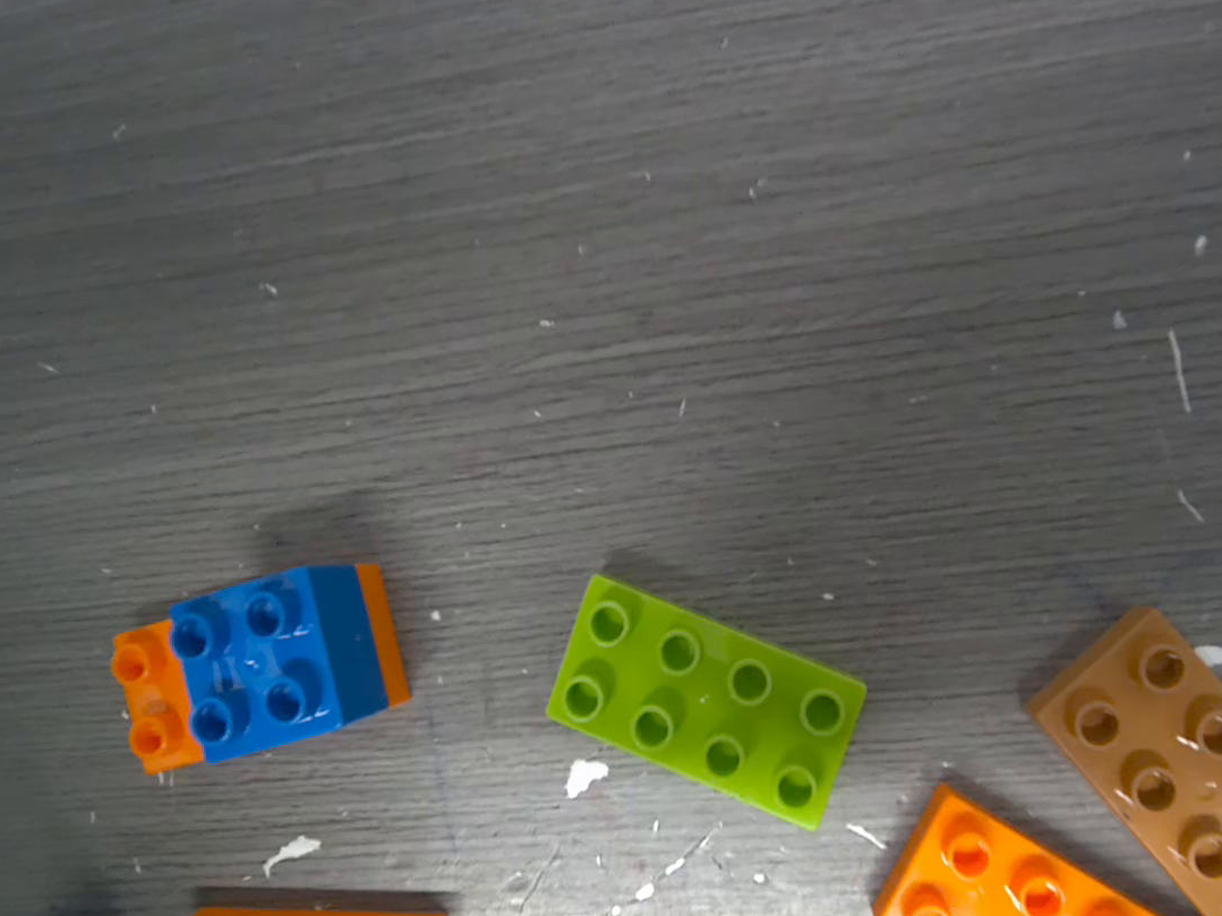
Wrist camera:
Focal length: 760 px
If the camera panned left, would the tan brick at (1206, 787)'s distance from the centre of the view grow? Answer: Yes
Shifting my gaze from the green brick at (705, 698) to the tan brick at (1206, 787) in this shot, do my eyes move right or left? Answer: Right
